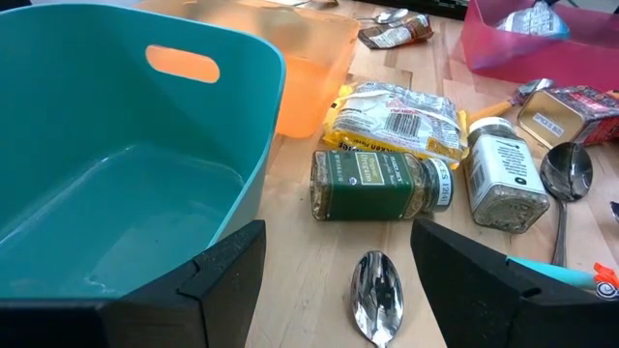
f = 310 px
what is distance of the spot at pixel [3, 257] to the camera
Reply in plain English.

From the lens, the spot at pixel [3, 257] is about 8.2 in away.

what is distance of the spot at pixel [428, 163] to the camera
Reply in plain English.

From the lens, the spot at pixel [428, 163] is about 9.8 in away.

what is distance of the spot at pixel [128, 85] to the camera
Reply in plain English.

From the lens, the spot at pixel [128, 85] is about 9.8 in away.

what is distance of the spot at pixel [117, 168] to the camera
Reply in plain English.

From the lens, the spot at pixel [117, 168] is about 10.6 in away.

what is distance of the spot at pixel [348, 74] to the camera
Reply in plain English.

From the lens, the spot at pixel [348, 74] is about 17.0 in away.

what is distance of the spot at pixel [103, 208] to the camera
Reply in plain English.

From the lens, the spot at pixel [103, 208] is about 9.5 in away.

